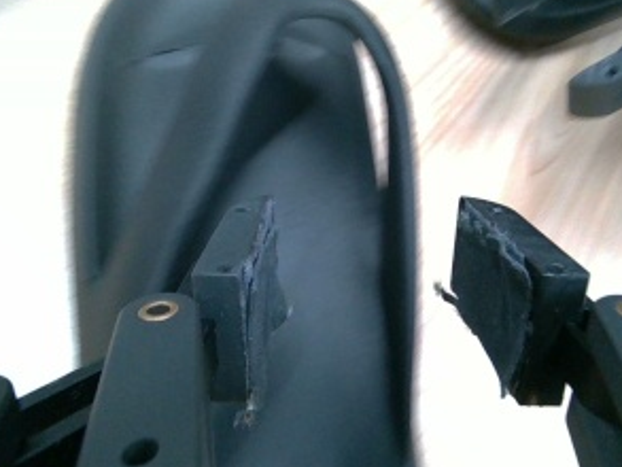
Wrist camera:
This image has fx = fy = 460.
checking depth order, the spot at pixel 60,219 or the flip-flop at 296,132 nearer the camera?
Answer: spot at pixel 60,219
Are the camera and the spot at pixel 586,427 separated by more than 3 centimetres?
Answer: Yes.
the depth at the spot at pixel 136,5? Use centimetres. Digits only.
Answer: 19.6
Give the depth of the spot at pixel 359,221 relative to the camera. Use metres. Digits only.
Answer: 0.192
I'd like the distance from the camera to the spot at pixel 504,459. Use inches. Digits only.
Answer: 6.8
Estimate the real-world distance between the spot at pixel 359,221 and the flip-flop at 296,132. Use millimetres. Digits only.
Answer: 47
